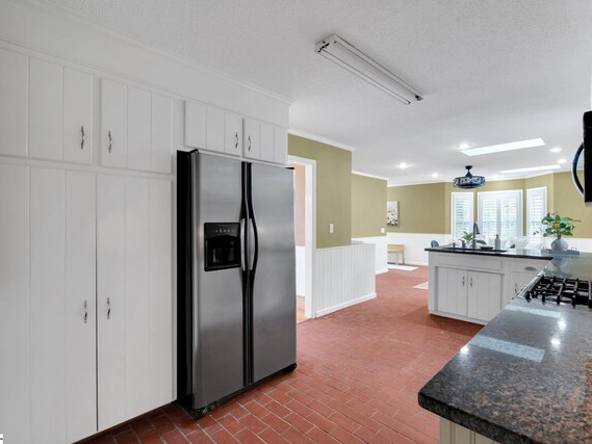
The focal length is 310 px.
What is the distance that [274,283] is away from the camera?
255 cm

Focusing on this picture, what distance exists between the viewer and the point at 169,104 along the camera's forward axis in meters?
2.19

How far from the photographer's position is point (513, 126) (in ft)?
12.1

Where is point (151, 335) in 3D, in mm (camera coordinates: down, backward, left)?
(765, -2102, 972)

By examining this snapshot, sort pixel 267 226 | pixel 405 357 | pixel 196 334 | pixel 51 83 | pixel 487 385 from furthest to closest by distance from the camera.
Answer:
pixel 405 357
pixel 267 226
pixel 196 334
pixel 51 83
pixel 487 385

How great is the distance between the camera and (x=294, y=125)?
12.4 feet

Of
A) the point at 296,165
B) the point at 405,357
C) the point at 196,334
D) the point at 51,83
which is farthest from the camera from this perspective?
the point at 296,165

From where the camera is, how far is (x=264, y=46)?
2086mm

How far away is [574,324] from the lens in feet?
3.88

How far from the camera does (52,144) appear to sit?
5.70 feet

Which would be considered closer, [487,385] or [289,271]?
[487,385]

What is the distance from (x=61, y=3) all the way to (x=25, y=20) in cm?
20

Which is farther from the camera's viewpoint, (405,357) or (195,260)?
(405,357)

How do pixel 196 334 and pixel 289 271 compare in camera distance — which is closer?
pixel 196 334

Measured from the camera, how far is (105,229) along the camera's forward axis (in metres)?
1.92

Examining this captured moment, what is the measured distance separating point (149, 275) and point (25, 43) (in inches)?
56.6

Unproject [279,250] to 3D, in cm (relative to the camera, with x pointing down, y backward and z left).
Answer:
(24, -259, 14)

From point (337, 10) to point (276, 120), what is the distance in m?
1.27

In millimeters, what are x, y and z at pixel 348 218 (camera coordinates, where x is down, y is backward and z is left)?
(-49, -4725, -812)

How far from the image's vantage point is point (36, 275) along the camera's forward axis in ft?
5.56

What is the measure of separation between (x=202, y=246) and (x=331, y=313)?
9.15 feet

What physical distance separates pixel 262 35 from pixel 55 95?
124 cm

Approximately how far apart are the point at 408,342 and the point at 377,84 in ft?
8.65
